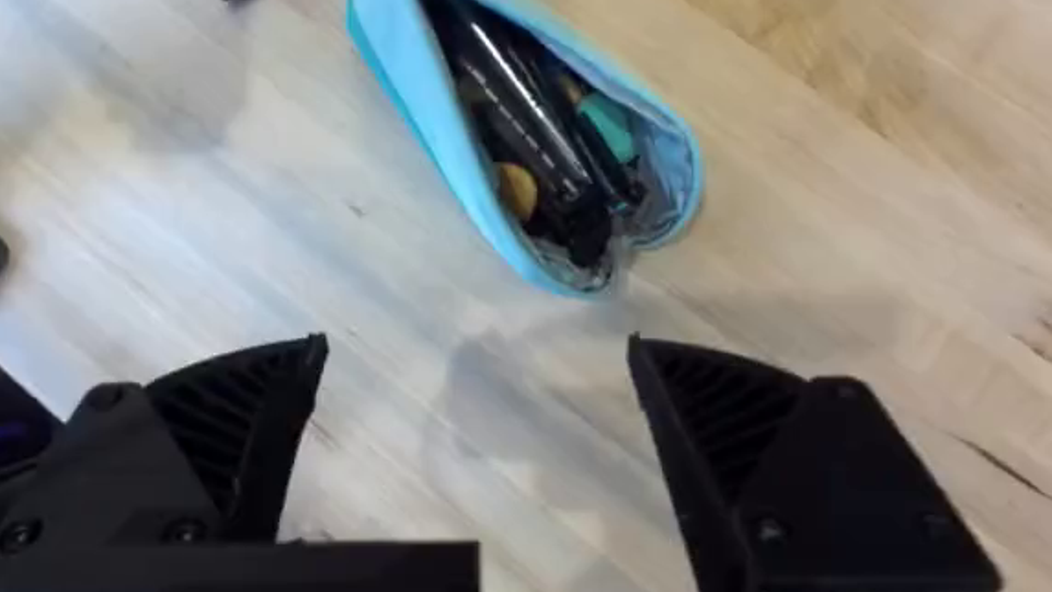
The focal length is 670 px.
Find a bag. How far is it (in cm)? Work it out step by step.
Location: (392, 24)
Opposite edges: (443, 173), (580, 37)
Span in pixels = sqrt((580 - 443)^2 + (173 - 37)^2) = 193 px
Physical span: about 9.5 cm
Depth = focal length * physical span / span in pixels = 670 * 9.5 / 193 = 33.0 cm
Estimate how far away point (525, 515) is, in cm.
40.6
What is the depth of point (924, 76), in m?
0.361
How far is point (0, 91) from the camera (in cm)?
45.2
